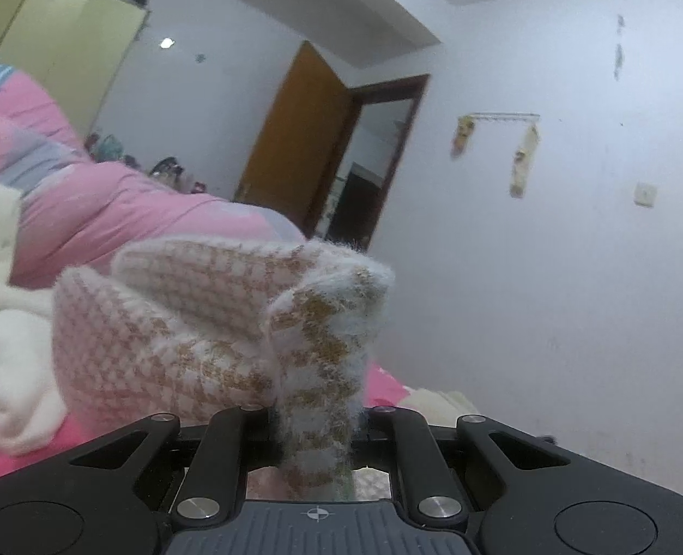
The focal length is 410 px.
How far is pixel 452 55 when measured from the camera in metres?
2.240

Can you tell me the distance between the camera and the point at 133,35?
1670mm

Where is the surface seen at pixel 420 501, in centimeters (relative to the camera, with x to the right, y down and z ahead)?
(1.5, 4.0, 6.4)

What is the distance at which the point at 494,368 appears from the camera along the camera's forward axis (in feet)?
5.225

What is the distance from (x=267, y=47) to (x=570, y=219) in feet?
7.120

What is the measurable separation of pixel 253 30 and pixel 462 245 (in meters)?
1.963

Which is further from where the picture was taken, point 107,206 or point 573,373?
point 573,373

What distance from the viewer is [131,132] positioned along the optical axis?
2.100 m

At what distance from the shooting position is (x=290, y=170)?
2.635m

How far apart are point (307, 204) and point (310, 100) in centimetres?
74.5

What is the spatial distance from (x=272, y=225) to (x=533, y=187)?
127.9 centimetres

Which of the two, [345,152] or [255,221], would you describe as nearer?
[255,221]

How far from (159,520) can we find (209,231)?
2.414 feet

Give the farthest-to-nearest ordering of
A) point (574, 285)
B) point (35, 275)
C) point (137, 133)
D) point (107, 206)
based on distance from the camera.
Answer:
point (137, 133), point (574, 285), point (107, 206), point (35, 275)

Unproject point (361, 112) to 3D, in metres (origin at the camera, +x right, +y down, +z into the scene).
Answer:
(0.163, -1.288, 3.024)

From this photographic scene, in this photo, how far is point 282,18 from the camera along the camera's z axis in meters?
2.462

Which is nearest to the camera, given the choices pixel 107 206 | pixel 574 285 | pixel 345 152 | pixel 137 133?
pixel 107 206

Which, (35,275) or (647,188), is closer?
(35,275)

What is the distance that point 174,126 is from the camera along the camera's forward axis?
7.392 feet

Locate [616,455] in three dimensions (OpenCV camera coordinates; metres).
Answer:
(0.991, 0.613, 1.120)

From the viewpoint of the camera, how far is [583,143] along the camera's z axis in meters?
1.513

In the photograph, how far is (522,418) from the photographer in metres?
1.434

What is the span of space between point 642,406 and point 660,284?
439 millimetres
